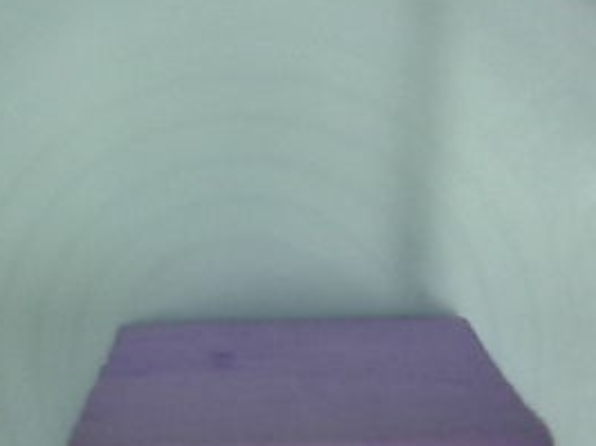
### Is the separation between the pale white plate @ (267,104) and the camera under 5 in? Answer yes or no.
no

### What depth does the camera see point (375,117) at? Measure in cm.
18.3 cm

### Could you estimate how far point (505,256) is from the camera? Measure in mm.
187 mm

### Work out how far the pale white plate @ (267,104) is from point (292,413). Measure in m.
0.064 m

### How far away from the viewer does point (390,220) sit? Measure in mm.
186 mm

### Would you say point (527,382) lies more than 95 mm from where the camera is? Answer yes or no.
yes

